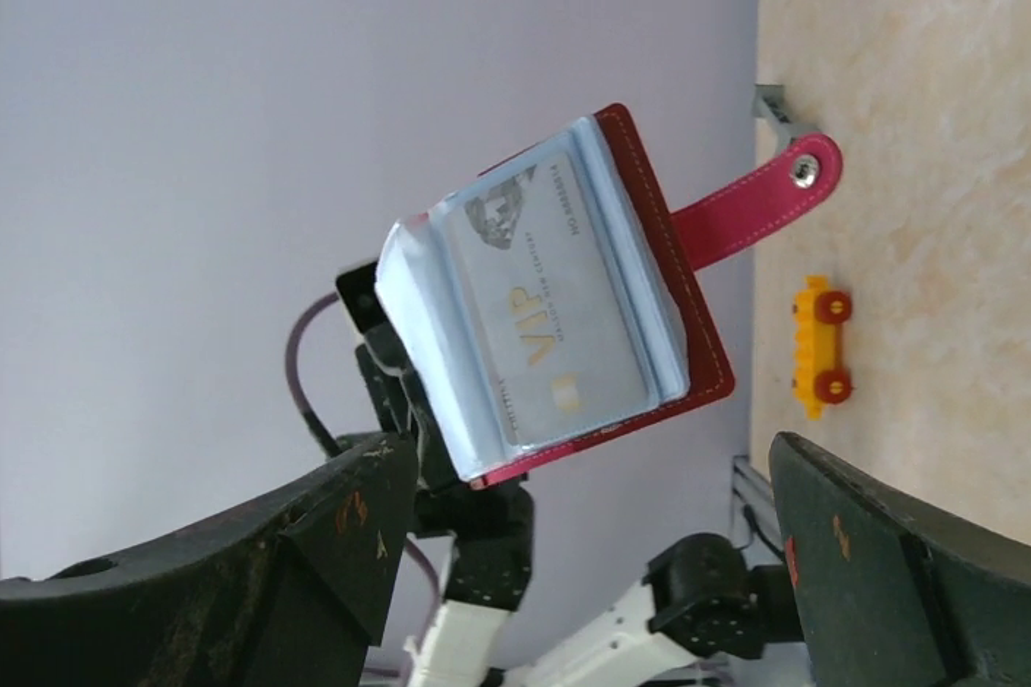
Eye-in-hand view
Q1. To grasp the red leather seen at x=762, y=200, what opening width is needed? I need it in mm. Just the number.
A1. 20

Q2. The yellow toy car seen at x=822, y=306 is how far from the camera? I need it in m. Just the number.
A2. 0.507

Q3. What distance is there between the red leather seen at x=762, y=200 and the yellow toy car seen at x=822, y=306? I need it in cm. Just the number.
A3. 33.3

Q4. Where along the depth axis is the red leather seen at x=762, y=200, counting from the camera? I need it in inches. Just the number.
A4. 7.8

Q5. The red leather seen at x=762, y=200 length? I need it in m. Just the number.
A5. 0.055

